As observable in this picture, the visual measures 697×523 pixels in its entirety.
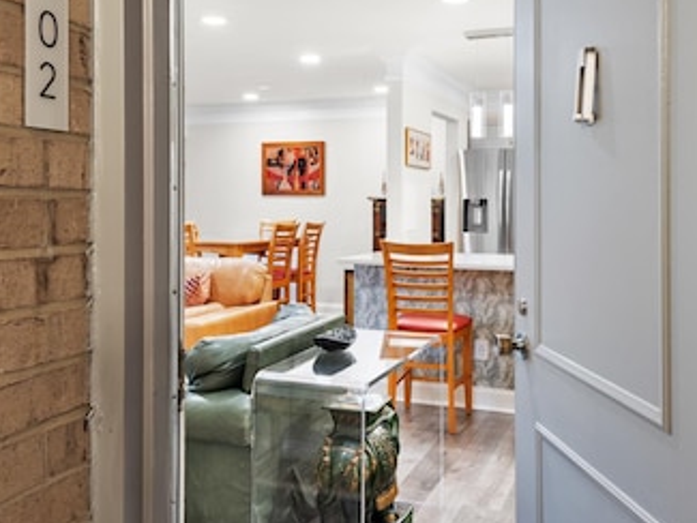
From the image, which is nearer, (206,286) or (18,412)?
(18,412)

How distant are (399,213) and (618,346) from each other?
15.8ft

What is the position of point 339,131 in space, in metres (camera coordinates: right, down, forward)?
(-0.10, -1.53, 8.28)

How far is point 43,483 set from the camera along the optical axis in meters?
0.92

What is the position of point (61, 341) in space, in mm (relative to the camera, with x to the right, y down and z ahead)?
(-384, 107, 945)

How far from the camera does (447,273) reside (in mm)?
3948

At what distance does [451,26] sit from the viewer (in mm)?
4837

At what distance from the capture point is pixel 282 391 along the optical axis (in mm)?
2380

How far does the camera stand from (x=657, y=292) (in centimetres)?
113

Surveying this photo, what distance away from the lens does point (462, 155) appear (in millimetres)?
7578

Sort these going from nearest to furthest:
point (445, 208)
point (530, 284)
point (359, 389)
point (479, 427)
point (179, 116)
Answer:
point (179, 116) < point (530, 284) < point (359, 389) < point (479, 427) < point (445, 208)

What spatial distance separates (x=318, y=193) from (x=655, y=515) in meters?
7.40

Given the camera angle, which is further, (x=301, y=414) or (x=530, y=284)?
(x=301, y=414)

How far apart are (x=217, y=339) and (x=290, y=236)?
152 inches

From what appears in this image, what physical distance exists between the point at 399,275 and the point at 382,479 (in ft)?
5.56

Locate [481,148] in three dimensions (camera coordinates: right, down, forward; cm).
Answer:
(145, -124, 771)

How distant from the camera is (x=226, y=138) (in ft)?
28.7

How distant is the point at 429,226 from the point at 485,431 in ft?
10.3

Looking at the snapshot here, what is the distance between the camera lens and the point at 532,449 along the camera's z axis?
5.52ft

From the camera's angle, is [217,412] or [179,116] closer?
[179,116]

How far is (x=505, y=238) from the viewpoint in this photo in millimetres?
7503

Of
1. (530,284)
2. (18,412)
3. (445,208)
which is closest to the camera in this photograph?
(18,412)

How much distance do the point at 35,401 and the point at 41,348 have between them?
0.07 m
